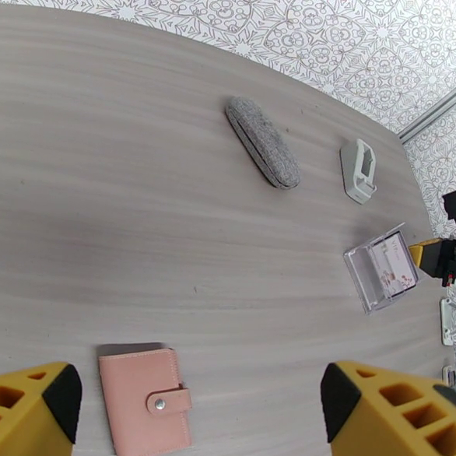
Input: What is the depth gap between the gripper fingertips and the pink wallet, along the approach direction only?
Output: around 100 mm
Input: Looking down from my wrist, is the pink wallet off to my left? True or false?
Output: true
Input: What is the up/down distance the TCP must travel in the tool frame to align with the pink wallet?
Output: 177 mm down
